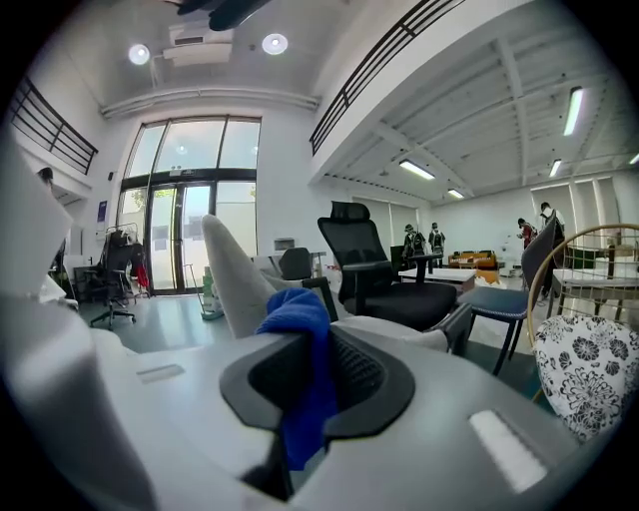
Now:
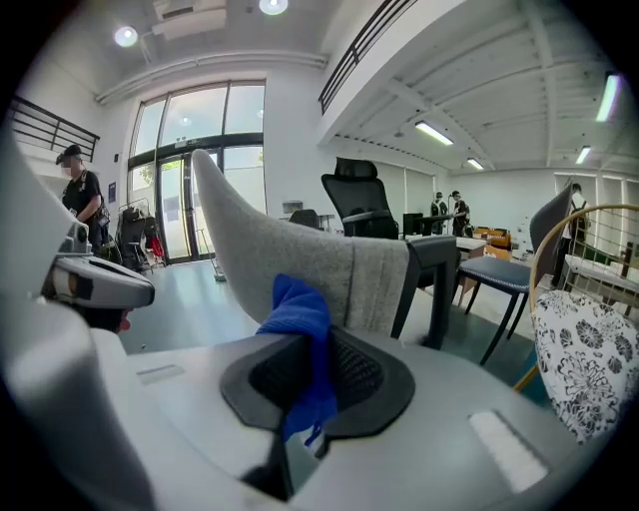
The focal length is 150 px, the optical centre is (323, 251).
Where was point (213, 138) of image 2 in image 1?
[207, 170]
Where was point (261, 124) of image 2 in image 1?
[255, 160]
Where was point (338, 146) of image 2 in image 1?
[327, 184]
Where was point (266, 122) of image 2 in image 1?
[260, 159]
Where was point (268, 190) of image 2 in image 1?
[259, 225]
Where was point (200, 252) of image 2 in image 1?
[186, 285]
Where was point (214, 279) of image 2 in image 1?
[200, 317]
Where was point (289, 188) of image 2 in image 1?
[281, 225]
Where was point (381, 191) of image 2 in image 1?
[374, 231]
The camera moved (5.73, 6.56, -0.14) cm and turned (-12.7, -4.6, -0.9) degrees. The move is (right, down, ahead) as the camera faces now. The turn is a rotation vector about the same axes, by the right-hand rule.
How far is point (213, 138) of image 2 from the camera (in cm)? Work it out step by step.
In image 1: (207, 170)
Lens distortion: too large to triangulate
Depth ≈ 231.3 cm
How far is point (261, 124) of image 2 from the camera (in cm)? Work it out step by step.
In image 1: (255, 160)
Lens distortion: too large to triangulate
Depth ≈ 255.8 cm
